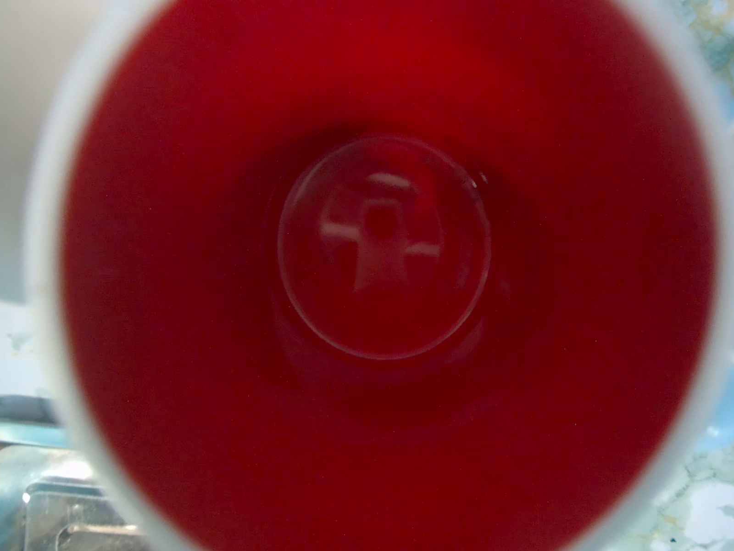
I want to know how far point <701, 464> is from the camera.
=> About 214mm from the camera.
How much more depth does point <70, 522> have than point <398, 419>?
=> 104mm behind.
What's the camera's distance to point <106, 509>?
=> Estimated at 197mm.
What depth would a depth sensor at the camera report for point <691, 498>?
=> The depth is 216mm.
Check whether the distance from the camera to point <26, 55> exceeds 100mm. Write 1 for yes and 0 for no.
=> 1
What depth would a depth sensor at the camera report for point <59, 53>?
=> 171mm or so.
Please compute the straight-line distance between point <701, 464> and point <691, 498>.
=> Straight line: 24mm.
